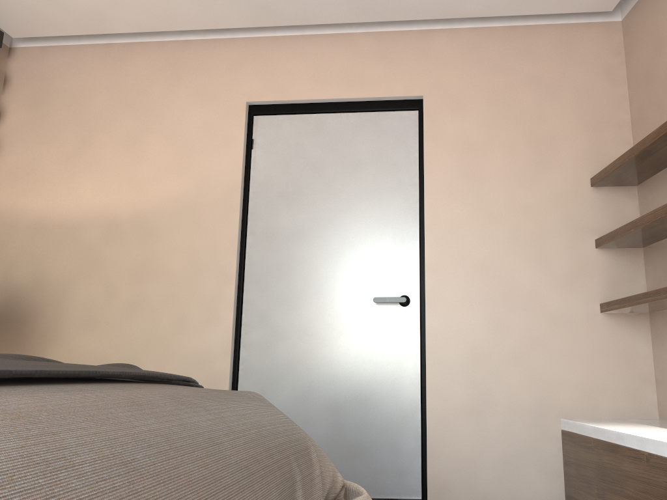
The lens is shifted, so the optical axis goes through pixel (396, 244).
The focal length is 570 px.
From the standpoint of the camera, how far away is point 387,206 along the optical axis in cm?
310

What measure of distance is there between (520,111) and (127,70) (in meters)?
2.26

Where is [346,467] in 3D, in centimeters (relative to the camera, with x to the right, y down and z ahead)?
(-25, 110, 282)

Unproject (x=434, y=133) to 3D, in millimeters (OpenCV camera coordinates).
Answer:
(208, -604, 3109)

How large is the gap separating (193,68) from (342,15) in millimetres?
929

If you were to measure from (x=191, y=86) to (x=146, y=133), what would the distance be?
374 millimetres

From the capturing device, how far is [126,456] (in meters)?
0.57

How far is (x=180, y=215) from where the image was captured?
10.2 ft

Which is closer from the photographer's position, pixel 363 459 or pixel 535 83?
pixel 363 459

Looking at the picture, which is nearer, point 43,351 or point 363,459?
point 363,459

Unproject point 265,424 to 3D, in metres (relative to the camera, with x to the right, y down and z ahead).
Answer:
(-0.24, 0.33, 1.04)

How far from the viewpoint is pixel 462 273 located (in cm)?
293

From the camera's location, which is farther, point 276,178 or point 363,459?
point 276,178

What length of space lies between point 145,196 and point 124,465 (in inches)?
113

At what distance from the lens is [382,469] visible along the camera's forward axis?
2811 mm

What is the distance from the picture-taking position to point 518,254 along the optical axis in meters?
2.93

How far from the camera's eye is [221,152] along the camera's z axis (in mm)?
3181

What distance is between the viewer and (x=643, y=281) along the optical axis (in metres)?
2.85

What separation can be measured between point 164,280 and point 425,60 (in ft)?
6.11

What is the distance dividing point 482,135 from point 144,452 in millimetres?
2711

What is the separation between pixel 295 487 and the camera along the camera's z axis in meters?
0.99
